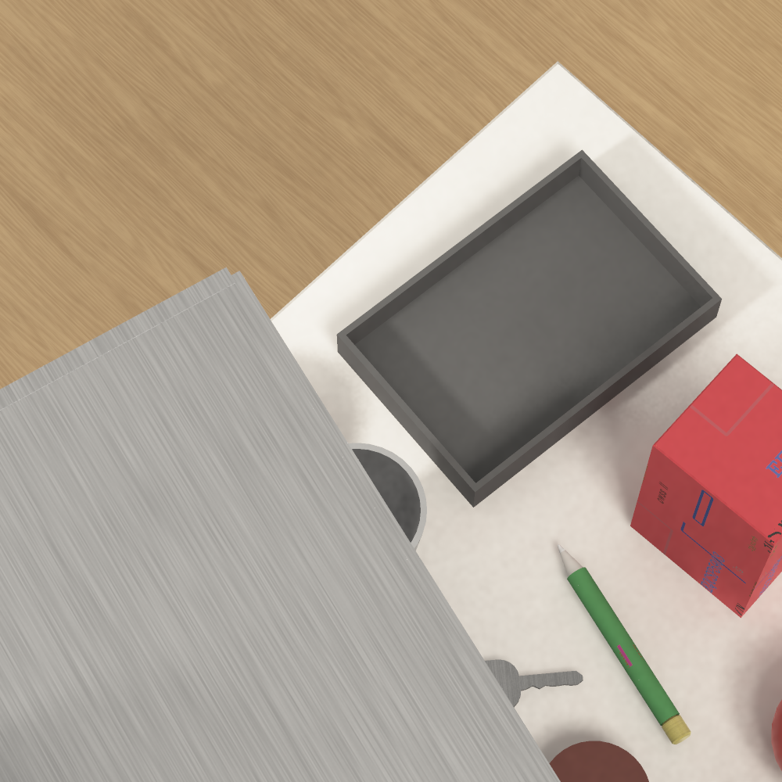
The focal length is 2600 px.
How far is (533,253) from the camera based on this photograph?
137.8 centimetres

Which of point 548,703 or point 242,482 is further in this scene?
point 548,703

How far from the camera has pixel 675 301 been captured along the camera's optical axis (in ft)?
4.488

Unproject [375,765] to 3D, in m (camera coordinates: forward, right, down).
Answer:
(0.855, -0.005, 0.123)

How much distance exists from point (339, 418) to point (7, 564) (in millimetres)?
481

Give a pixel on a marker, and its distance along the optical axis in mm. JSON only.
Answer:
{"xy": [625, 650], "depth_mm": 1292}

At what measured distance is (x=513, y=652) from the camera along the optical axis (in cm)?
130.3

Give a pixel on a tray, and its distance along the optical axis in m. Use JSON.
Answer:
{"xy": [528, 327], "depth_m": 1.363}

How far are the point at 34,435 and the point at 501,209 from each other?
53.9cm

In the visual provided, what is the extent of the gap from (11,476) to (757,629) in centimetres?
53.0

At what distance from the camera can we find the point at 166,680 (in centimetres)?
86.5

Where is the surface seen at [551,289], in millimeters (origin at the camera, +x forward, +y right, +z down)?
(1370, 85, -53)

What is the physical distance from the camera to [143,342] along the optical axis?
2.981ft

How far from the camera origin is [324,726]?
860 millimetres

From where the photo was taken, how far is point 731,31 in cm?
246.6

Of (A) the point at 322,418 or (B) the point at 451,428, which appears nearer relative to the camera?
(A) the point at 322,418

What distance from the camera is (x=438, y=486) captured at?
4.378ft

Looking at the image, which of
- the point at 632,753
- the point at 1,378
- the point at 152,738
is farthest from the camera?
the point at 1,378

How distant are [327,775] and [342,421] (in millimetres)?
506
